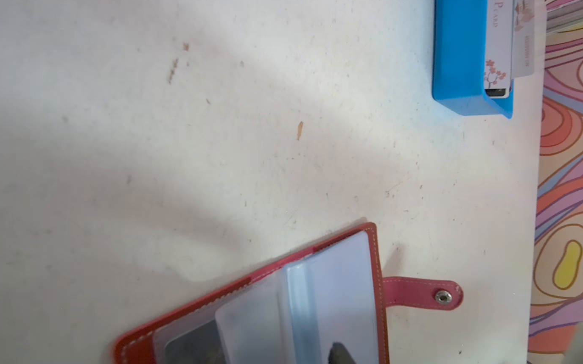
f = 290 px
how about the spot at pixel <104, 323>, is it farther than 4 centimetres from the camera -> yes
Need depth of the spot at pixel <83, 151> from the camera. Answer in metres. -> 0.09 metres
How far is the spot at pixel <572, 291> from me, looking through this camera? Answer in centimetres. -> 59 centimetres
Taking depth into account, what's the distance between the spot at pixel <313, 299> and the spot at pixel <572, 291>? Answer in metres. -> 0.72 metres
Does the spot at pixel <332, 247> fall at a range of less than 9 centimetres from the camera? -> no
